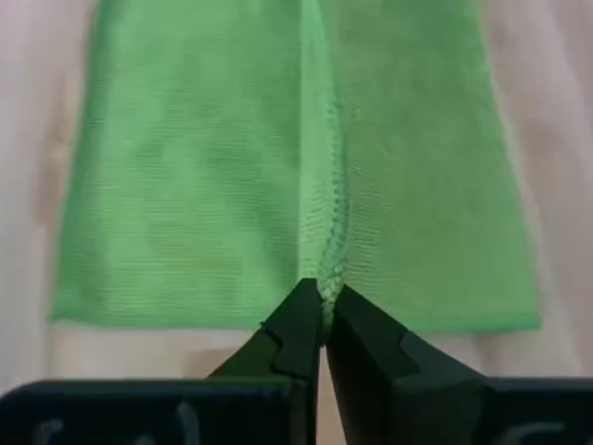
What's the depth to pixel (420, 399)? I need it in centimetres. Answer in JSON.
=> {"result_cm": 4.8}
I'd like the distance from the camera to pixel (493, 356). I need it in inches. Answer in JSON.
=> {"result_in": 7.0}
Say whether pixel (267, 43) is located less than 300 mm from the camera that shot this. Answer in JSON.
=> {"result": true}
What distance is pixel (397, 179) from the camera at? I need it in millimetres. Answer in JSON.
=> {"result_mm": 199}
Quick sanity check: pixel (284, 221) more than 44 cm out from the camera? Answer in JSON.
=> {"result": false}
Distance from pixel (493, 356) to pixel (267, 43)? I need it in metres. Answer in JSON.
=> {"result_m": 0.192}
